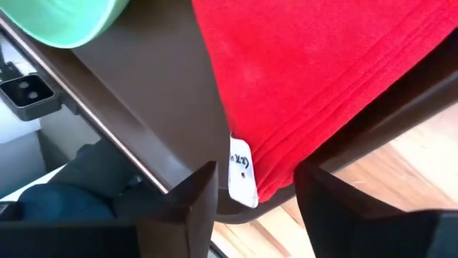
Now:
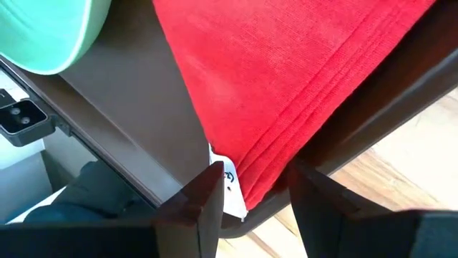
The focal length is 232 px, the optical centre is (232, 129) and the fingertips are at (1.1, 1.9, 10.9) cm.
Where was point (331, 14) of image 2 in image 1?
[375, 7]
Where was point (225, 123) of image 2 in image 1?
[248, 108]
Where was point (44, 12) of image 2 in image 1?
out of view
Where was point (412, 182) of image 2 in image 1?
[424, 178]
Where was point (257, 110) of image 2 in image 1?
[283, 99]
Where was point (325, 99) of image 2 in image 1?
[357, 91]
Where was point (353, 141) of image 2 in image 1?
[370, 137]
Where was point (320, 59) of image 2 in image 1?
[357, 51]
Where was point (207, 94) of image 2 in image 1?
[235, 77]
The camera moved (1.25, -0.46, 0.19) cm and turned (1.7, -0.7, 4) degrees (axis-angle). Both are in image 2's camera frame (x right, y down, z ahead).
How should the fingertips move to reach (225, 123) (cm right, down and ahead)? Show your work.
Match in image 1: (248, 108)
Lens distortion: small
Without the rotation = (248, 108) rotated by (-1.7, 0.7, -4) degrees = (250, 114)
Disparity in x = 250 − 225 = 25 px
Pixels from centre = 250 − 232 = 18 px
Depth = (focal length × move right − pixels from centre × move ahead) ÷ disparity = (232 × 1.25 − 18 × 0.19) ÷ 25 = (290 − 3.42) ÷ 25 = 286.58 ÷ 25 = 11.5 cm
Right of the camera = (x − centre x) × depth ÷ focal length = (225 − 232) × 11.5 ÷ 232 = -0.3 cm
Down from the camera = (y − centre y) × depth ÷ focal length = (123 − 129) × 11.5 ÷ 232 = -0.3 cm
From the fingertips = (right, down, depth) − fingertips = (-0.3, -0.3, 11.5) − (1.1, 1.9, 10.9) = (-1.4, -2.2, 0.6) cm
Is that point where the fingertips would close? no
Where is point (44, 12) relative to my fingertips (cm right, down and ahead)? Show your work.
Match in image 1: out of view, so can't triangulate
Depth ≈ 18.6 cm
Right of the camera ≈ -15.3 cm
Down from the camera ≈ -9.5 cm
From the fingertips = (right, down, depth) − fingertips = (-15.3, -9.5, 18.6) − (1.1, 1.9, 10.9) = (-16.4, -11.4, 7.7) cm
Is that point where the fingertips would close? no
